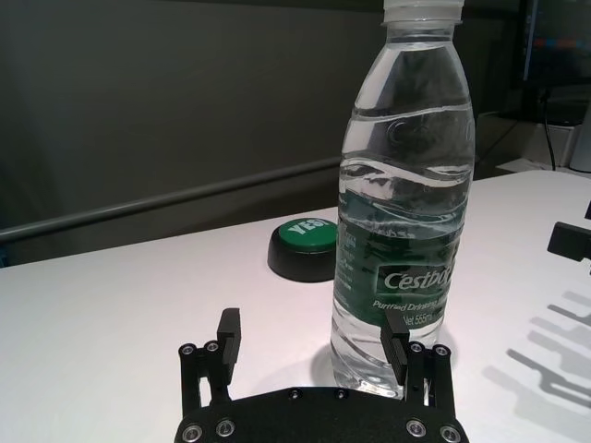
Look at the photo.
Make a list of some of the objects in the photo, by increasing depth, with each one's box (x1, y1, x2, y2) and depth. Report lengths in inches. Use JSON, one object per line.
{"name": "clear plastic water bottle", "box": [332, 0, 475, 397], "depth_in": 6.1}
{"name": "green and black button", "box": [268, 218, 337, 282], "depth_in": 13.6}
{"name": "black computer monitor", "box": [515, 0, 591, 88], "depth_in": 34.5}

